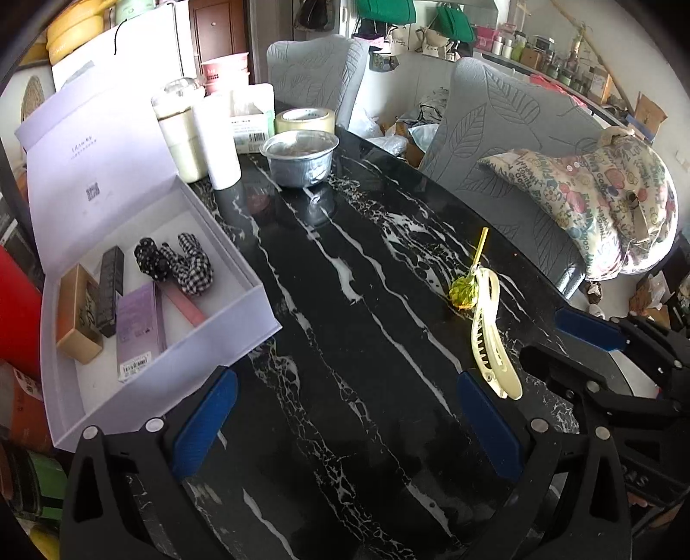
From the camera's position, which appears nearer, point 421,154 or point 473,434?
point 473,434

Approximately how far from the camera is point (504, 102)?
32.9cm

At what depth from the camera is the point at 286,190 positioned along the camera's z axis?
31.5cm

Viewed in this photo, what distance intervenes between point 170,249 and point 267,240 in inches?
4.12

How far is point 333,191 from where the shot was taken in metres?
0.31

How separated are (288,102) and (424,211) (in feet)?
2.01

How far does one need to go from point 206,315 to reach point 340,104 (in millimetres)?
505

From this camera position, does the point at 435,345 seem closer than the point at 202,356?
No

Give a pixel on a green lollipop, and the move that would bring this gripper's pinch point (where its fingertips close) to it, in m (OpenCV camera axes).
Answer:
(464, 291), offset (0.099, -0.035, 0.071)

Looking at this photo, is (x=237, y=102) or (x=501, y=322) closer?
(x=501, y=322)

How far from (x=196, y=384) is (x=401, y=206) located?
284 millimetres

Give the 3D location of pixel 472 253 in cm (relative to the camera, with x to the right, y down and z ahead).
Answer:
(14.0, -4.1, 26.2)

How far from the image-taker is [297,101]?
1.919 feet

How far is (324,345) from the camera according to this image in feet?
0.65

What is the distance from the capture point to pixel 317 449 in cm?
15.4

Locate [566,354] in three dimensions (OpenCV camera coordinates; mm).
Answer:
(226, 64, 193)

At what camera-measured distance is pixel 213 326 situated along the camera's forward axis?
5.79 inches

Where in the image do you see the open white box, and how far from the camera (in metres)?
[242, 310], 0.159 metres

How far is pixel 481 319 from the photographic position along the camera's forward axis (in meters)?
0.19
